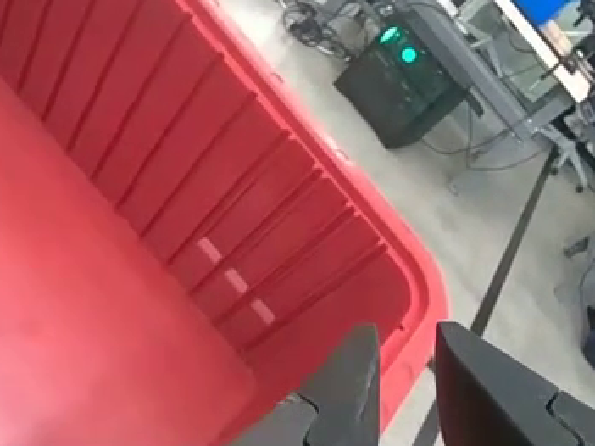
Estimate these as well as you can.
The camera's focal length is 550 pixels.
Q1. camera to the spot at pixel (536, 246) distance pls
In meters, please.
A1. It's roughly 3.317 meters from the lens.

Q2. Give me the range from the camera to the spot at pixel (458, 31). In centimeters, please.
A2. Depth: 265.4 centimeters.

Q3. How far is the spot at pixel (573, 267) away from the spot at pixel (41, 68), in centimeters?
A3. roughly 369.7 centimeters

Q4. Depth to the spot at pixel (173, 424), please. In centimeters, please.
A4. Estimated at 41.3 centimeters.

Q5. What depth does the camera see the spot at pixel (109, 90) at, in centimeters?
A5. Maybe 42.6 centimeters.

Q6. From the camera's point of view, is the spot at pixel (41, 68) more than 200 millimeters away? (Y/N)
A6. Y

